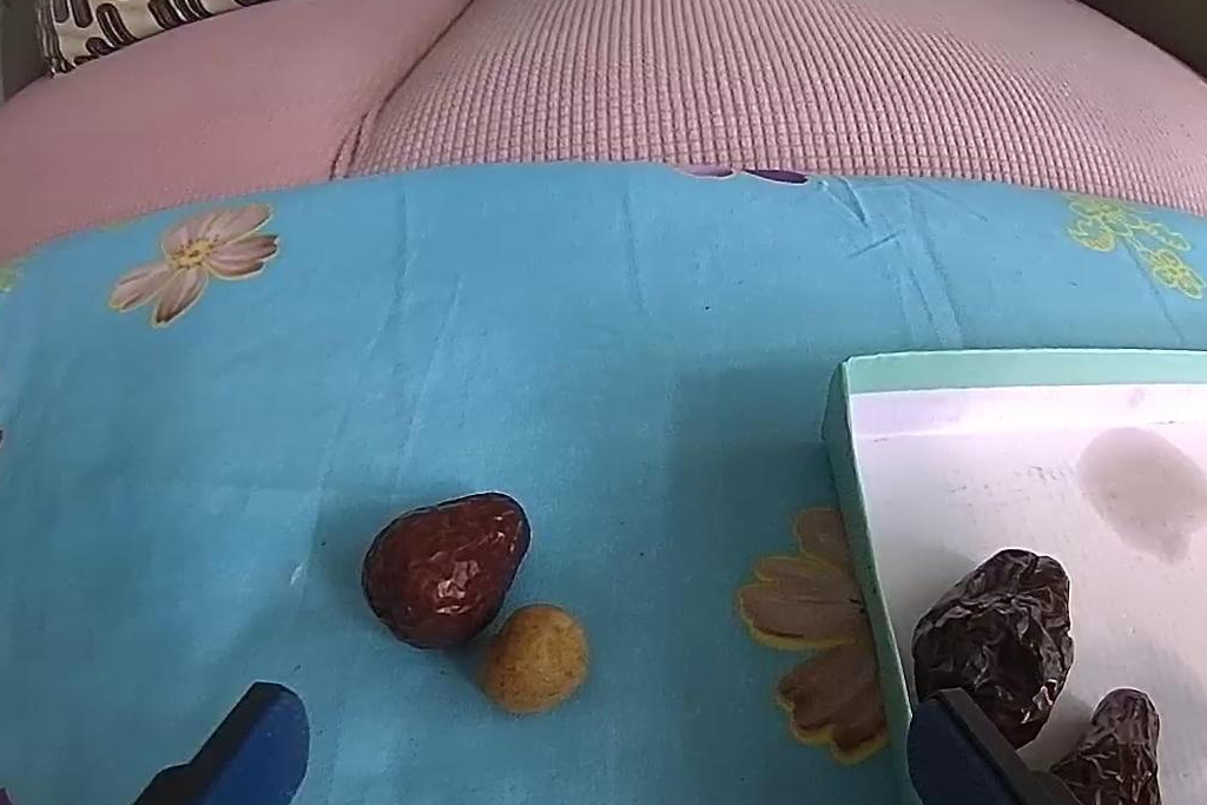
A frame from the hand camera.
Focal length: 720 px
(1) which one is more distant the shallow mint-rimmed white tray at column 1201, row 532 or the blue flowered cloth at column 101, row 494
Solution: blue flowered cloth
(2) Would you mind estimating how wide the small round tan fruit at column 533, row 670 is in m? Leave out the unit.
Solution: 0.026
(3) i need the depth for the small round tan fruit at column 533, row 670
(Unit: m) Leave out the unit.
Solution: 0.151
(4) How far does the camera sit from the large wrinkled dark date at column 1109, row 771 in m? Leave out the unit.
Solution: 0.109
